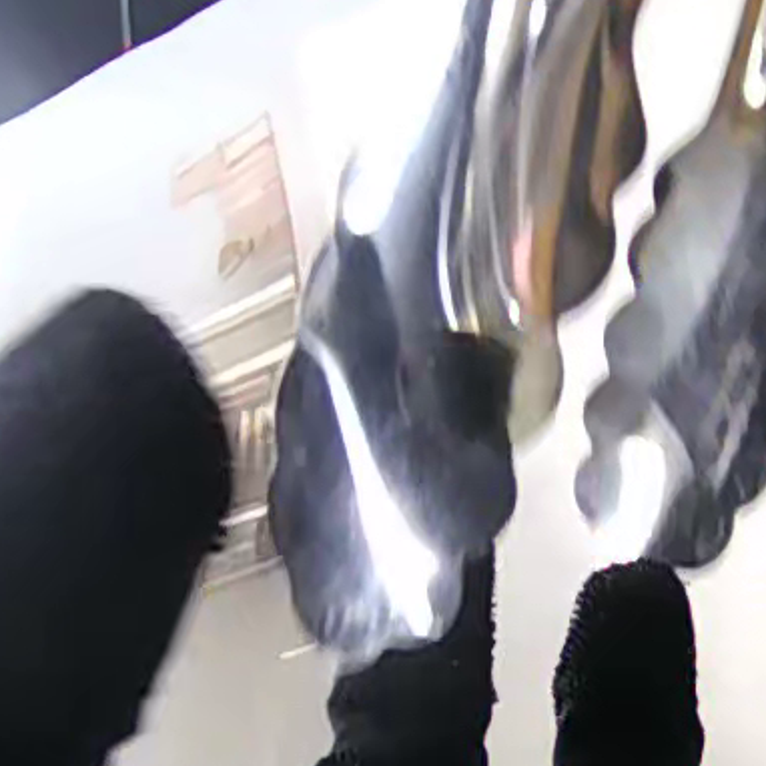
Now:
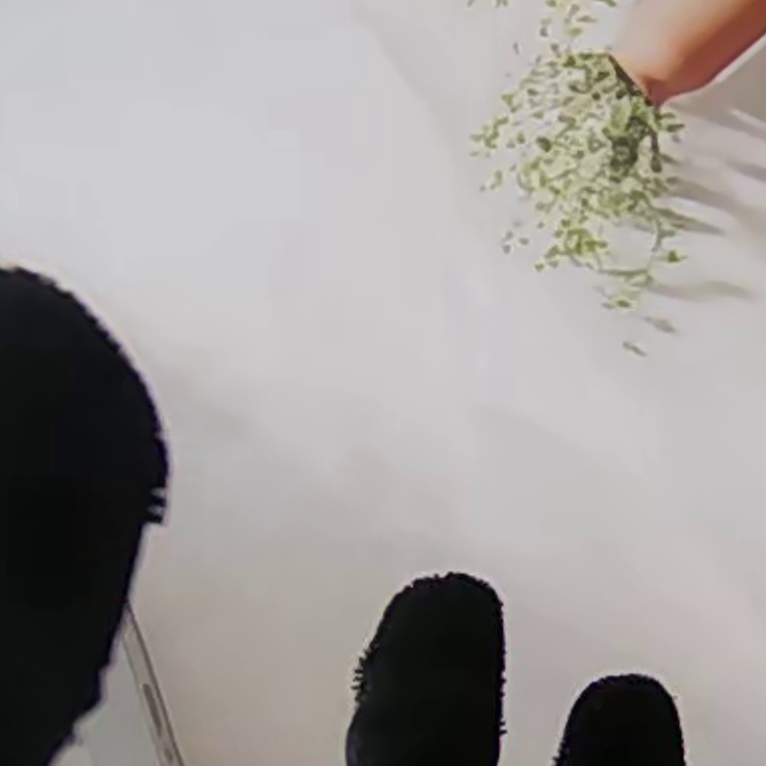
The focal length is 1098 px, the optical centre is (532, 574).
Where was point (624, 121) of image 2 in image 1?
out of view
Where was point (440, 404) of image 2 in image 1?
[747, 563]
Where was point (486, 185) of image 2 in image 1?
out of view
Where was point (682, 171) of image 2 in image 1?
out of view
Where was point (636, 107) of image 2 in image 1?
out of view
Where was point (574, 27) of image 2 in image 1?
out of view
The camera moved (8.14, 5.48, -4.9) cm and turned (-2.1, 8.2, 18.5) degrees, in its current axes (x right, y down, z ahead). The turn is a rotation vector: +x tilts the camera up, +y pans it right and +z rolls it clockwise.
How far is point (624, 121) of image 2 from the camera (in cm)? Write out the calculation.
In image 1: out of view, so can't triangulate
Depth by eye ≈ 70.0 cm
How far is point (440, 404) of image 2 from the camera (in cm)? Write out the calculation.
In image 1: (747, 563)
Lens distortion: small
Corrected for the turn = (747, 563) rotated by (2.1, -8.2, -18.5) degrees = (569, 482)
Parallax in x = 569 - 440 = 129 px
Pixels from centre = 569 - 532 = 37 px
Depth = (focal length × move right - pixels from centre × move ahead) / parallax = (1098 × 8.14 - 37 × (-4.9)) / 129 = (8937.72 - (-181.3)) / 129 = 9119.02 / 129 = 70.7 cm
